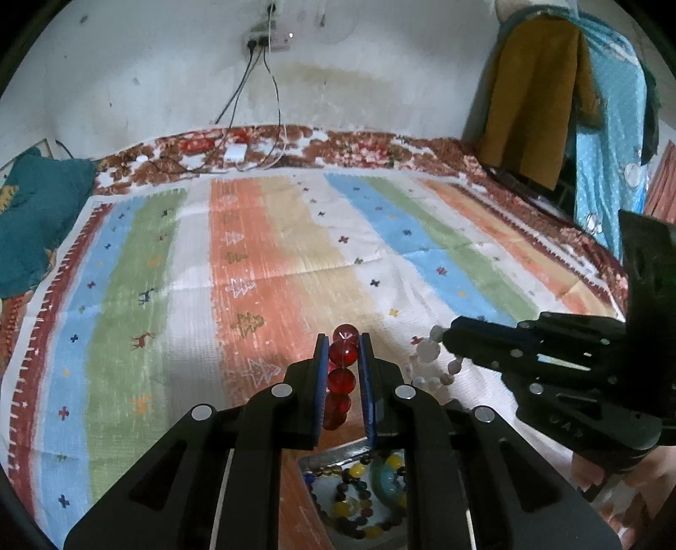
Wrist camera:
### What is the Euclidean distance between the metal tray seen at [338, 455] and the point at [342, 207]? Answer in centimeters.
Approximately 51 centimeters.

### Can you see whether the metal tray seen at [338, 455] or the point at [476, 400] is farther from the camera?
The point at [476, 400] lies farther out.

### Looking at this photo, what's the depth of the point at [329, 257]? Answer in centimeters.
It's 42 centimeters away.

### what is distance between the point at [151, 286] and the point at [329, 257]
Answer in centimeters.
roughly 29 centimeters

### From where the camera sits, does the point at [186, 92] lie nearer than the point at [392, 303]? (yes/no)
no

